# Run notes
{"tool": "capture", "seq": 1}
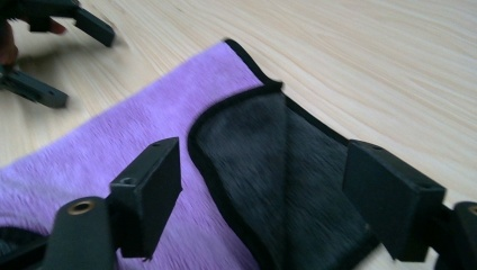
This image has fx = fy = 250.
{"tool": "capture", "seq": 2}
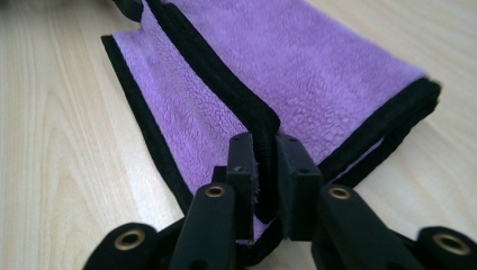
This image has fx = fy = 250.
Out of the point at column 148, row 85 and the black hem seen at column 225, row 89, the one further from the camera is the point at column 148, row 85.
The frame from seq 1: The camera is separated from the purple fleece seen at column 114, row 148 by 0.188 m.
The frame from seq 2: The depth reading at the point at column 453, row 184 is 0.132 m.
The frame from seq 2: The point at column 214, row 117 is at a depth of 0.129 m.
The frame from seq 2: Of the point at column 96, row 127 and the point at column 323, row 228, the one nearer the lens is the point at column 323, row 228.
